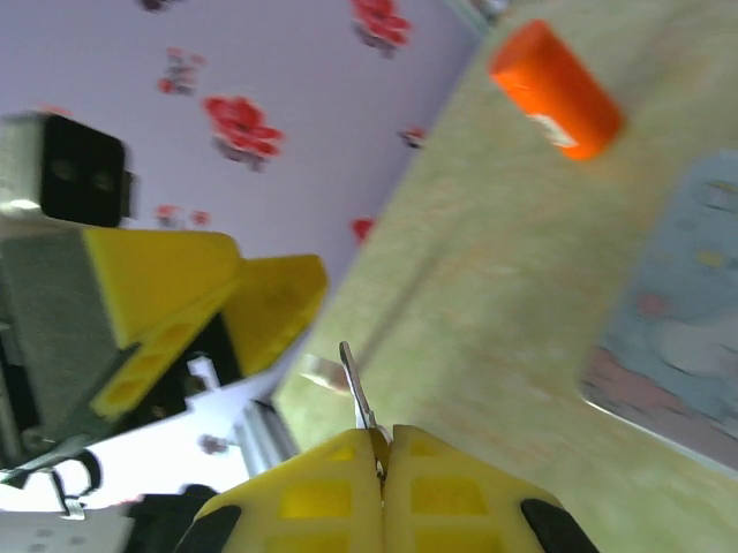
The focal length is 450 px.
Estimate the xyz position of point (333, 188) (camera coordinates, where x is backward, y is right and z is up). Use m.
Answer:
(-0.705, -0.060, 0.139)

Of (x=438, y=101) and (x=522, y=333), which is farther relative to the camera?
(x=438, y=101)

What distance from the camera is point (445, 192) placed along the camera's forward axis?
540 millimetres

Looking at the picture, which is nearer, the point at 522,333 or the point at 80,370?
the point at 80,370

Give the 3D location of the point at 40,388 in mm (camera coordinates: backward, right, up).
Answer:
(-121, -90, -30)

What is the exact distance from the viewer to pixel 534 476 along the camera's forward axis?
276mm

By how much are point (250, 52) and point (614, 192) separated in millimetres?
524

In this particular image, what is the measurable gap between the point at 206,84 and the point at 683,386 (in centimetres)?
64.1

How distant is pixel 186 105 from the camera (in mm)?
607

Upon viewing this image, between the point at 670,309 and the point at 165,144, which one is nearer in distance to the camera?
the point at 670,309

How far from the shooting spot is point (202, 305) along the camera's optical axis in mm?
127

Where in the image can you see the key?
(354, 392)

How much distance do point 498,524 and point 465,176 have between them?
0.49 meters

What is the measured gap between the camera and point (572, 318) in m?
0.31

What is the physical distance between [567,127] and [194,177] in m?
0.49

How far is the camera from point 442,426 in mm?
358

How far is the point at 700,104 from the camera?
31.2cm

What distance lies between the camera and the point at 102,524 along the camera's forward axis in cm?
34.0
